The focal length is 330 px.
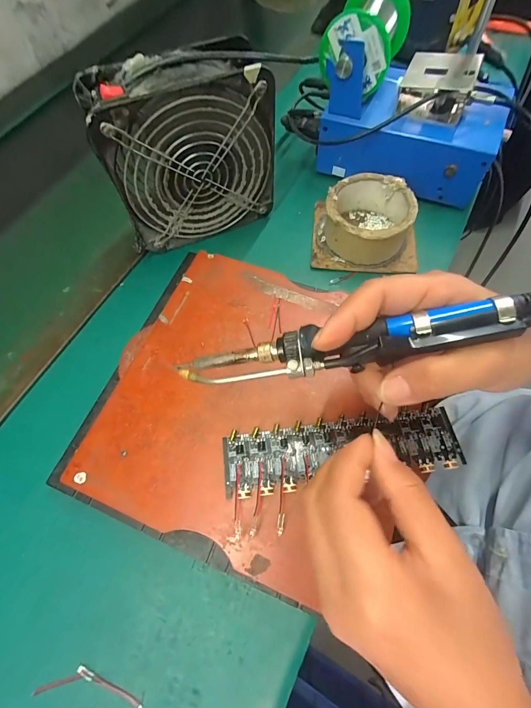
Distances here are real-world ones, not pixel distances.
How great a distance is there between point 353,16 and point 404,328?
0.31m

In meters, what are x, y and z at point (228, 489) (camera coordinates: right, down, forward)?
(-0.025, 0.094, 0.228)

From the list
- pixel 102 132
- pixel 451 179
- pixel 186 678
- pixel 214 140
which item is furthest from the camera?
pixel 451 179

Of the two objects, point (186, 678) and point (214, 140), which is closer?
point (186, 678)

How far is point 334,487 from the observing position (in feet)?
0.45

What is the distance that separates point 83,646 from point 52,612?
3.4 centimetres

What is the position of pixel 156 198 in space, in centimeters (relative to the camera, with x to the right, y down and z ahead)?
(-10.1, -14.4, 30.4)

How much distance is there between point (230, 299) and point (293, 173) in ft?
0.75

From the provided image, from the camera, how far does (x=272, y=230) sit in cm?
46.0

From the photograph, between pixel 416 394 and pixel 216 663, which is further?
pixel 216 663

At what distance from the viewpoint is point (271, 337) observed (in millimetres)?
278

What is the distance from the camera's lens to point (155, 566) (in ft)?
0.80

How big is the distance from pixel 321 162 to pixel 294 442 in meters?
0.34

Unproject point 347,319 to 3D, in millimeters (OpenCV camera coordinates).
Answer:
(41, -17, 164)

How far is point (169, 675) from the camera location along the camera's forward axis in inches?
8.56

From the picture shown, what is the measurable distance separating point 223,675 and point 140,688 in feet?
0.18

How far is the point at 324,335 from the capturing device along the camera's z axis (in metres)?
0.16

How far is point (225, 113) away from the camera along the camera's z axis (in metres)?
0.26

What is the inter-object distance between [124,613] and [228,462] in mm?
130

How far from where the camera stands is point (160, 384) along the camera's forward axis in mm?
266

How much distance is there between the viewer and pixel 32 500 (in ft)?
0.89

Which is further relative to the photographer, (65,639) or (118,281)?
(118,281)

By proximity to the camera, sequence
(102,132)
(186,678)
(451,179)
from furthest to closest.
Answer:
(451,179) → (102,132) → (186,678)
